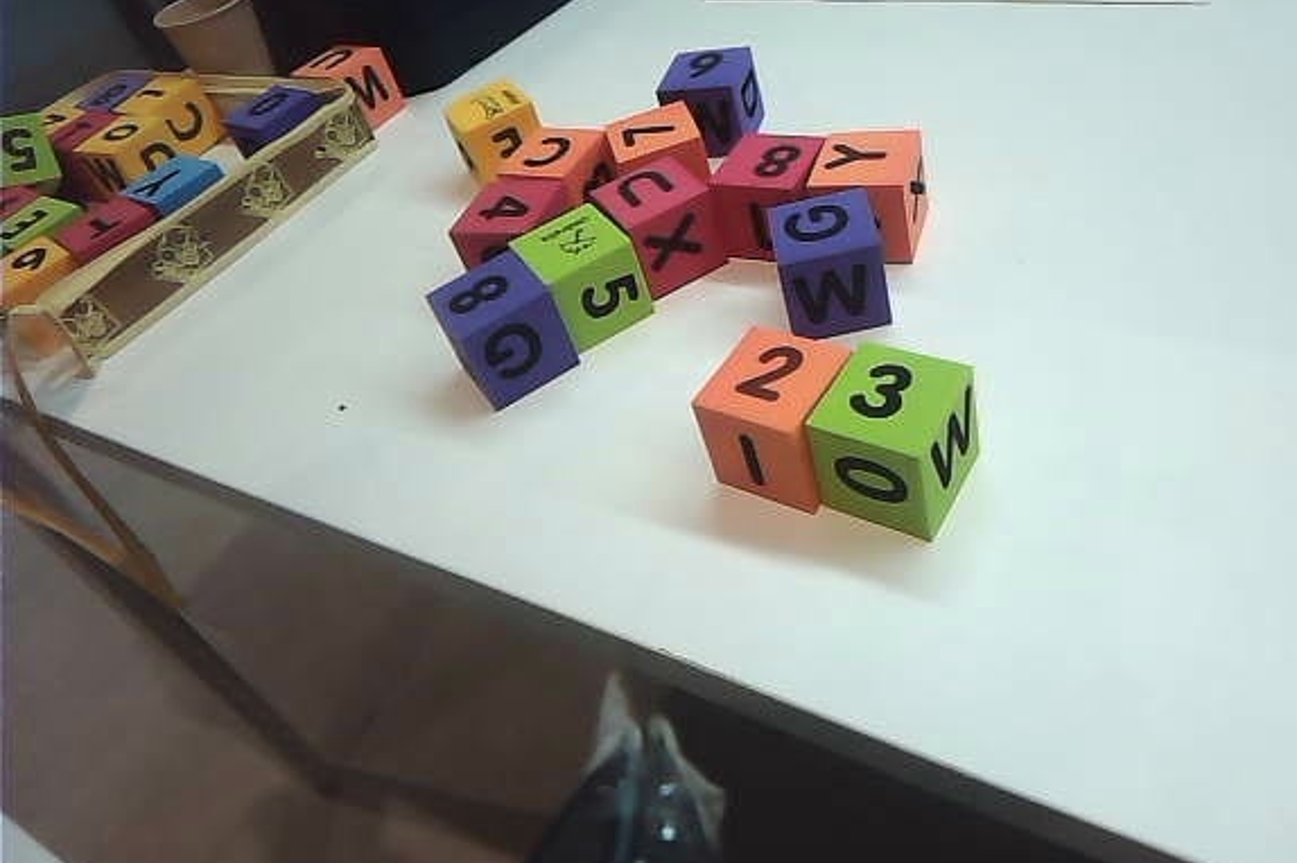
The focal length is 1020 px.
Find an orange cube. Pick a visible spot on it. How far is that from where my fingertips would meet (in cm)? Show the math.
Where the fingertips would meet: pixel (640, 751), depth ≈ 9.6 cm
Orange cube: pixel (769, 414), depth ≈ 40.7 cm
Ahead = object depth − fingertip depth = 40.7 − 9.6 = 31.1 cm
Right of the fingertips ≈ 2.2 cm
Down from the fingertips ≈ -1.2 cm
Distance = √(ahead² + right² + down²) = √(31.1² + 2.2² + (-1.2)²) = 31.2 cm
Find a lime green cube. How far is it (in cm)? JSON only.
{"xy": [893, 439], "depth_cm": 38.4}
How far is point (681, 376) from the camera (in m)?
0.513
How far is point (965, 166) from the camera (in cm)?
59.7
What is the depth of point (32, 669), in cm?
154.0
